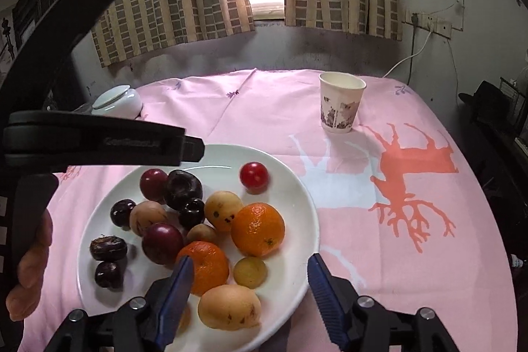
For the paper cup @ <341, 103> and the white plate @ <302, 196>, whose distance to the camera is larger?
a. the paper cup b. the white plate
a. the paper cup
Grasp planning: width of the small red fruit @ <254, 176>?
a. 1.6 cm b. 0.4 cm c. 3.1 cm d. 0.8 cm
c. 3.1 cm
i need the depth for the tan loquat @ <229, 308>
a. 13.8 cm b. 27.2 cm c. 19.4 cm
a. 13.8 cm
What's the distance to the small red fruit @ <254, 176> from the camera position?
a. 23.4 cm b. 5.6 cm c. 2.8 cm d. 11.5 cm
a. 23.4 cm
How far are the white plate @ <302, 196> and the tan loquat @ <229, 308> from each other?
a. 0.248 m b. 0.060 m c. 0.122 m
c. 0.122 m
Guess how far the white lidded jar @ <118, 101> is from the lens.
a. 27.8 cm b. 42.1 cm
b. 42.1 cm
